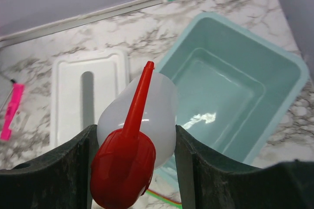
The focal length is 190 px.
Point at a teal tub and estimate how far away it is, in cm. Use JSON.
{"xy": [289, 87], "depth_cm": 31.3}
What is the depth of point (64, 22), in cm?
56.1
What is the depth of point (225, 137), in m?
0.427
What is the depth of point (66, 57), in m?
0.520
